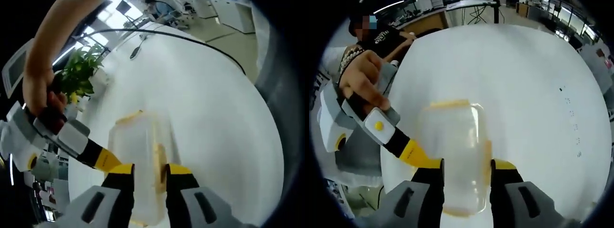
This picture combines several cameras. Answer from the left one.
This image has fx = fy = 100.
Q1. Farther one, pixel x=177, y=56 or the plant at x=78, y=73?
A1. the plant at x=78, y=73

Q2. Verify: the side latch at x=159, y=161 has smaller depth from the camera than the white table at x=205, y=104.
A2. yes

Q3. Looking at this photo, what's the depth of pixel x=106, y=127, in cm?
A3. roughly 35.6 cm

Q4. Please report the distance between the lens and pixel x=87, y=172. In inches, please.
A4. roughly 13.4 in

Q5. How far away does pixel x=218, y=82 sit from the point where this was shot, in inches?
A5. roughly 6.6 in

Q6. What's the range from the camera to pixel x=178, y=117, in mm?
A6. roughly 198 mm

